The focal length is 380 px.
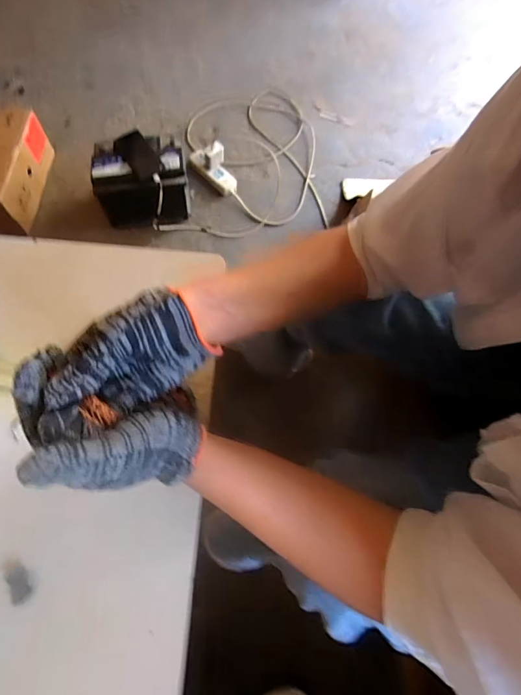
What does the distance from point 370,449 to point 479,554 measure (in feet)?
2.19

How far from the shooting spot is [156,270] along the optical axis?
1.630ft

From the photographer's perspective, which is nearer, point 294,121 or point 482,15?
point 294,121

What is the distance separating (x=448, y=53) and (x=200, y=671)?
75.53 inches

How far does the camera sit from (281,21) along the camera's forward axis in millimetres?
1181

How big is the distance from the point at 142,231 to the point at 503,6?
161.0 cm

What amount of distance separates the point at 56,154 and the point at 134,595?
3.928 ft

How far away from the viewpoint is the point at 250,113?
1109 millimetres

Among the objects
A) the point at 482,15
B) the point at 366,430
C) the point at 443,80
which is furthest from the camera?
the point at 482,15

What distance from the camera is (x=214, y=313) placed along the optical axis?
313 mm

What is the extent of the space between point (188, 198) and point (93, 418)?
89.4cm

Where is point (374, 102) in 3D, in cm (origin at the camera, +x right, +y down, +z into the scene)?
(36.3, -80.7, 116.8)

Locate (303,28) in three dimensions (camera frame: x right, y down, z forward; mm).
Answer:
(156, -1151, 1214)

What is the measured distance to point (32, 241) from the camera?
1.602 feet

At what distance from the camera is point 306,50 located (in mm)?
1267

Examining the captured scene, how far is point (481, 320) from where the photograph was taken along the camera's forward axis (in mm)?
325

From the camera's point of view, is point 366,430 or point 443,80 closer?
point 366,430

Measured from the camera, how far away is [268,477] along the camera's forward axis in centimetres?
31.8

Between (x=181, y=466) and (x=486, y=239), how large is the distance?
27.4 centimetres

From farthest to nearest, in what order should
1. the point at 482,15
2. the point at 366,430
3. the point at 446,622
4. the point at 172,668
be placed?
the point at 482,15
the point at 366,430
the point at 172,668
the point at 446,622

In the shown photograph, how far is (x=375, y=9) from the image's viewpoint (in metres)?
1.31

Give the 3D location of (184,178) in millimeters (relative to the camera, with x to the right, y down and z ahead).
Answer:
(-191, -427, 862)
